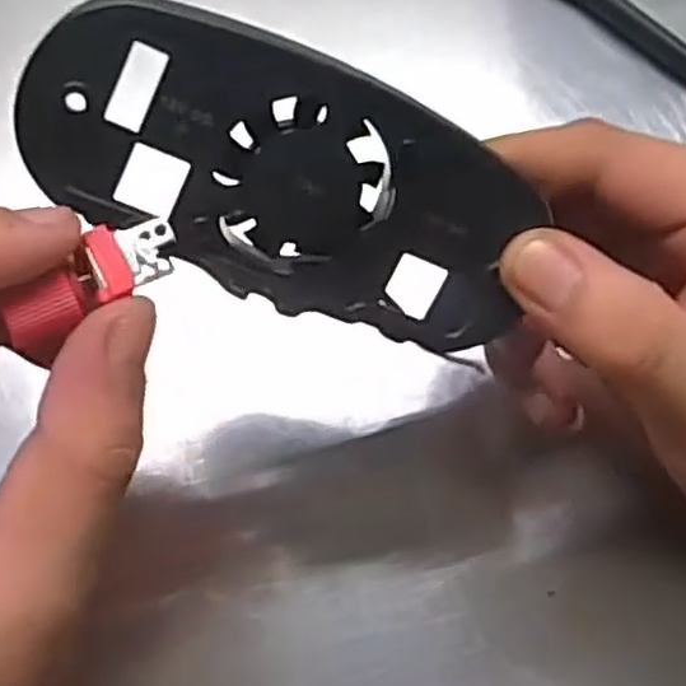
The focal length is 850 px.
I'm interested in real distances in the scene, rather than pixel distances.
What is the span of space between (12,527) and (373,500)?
0.20 m

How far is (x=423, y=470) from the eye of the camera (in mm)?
347

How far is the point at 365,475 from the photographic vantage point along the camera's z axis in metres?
0.35

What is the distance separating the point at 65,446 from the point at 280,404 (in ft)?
1.05

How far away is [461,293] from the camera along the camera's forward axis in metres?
0.19

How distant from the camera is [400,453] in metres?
0.35

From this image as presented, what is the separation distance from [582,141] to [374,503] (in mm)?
191

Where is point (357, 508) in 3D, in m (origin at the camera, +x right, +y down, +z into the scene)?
(0.005, 0.062, 0.341)

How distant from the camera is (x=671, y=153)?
0.631 feet

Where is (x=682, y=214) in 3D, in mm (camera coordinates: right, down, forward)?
(75, -29, 188)

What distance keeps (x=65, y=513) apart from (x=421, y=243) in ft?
0.29

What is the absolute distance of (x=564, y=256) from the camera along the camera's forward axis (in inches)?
6.94

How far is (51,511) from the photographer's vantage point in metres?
0.16

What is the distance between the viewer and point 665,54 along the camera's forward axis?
0.32 m

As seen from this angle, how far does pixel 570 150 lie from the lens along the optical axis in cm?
19.1

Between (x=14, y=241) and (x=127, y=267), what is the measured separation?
0.071 ft

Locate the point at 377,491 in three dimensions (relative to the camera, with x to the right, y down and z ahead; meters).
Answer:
(0.013, 0.057, 0.345)
